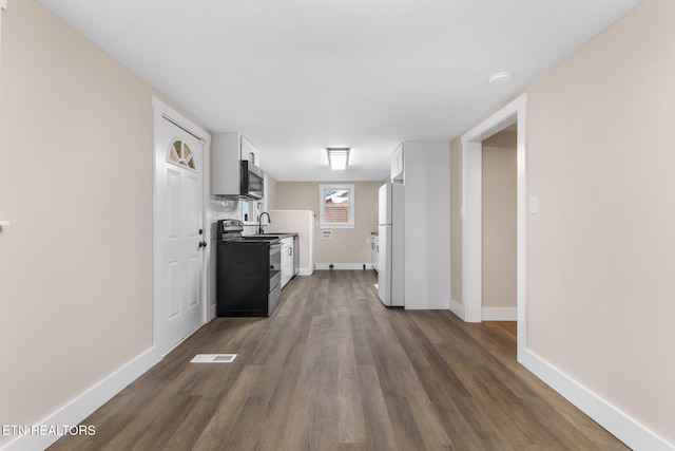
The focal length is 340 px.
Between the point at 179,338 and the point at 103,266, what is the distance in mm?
1346

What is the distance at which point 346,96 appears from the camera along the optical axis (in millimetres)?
2889

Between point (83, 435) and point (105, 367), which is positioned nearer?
point (83, 435)

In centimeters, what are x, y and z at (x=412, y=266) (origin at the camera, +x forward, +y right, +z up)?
(447, 99, -54)

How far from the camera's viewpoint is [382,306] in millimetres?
4645

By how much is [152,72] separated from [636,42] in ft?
9.67

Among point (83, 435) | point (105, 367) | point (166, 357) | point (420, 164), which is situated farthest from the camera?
point (420, 164)

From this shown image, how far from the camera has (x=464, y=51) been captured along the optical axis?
85.0 inches

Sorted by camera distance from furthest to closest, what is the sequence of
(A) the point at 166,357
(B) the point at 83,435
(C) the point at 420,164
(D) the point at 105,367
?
(C) the point at 420,164, (A) the point at 166,357, (D) the point at 105,367, (B) the point at 83,435

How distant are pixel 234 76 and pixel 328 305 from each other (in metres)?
3.16

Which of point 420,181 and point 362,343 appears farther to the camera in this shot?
point 420,181

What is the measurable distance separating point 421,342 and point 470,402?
110 centimetres

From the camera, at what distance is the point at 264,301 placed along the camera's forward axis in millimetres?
4121

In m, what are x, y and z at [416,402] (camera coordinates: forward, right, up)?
(2.10, 0.49, -1.09)

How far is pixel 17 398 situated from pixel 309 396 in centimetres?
145

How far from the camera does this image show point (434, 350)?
3018 mm

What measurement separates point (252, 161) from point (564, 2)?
3.76 metres

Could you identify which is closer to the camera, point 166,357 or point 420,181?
point 166,357

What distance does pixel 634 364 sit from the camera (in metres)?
1.72

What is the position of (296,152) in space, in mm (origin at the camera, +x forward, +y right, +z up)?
(5152, -614, 1100)

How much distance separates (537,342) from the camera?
2541 millimetres

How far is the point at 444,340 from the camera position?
129 inches

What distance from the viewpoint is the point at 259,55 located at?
2.20m
